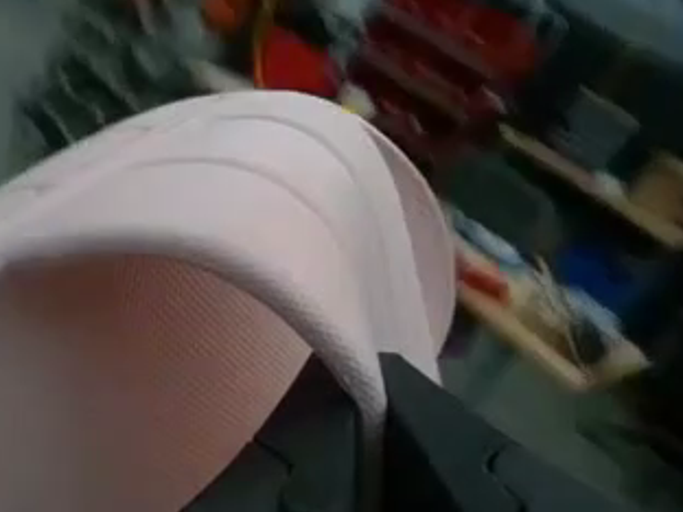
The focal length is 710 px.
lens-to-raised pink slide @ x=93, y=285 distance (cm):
14
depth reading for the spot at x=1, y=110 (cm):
349
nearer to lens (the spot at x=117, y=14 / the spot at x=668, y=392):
spot at x=117, y=14
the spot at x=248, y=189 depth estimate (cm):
10
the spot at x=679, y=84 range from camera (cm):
418
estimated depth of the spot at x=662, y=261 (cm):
405
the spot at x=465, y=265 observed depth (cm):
214
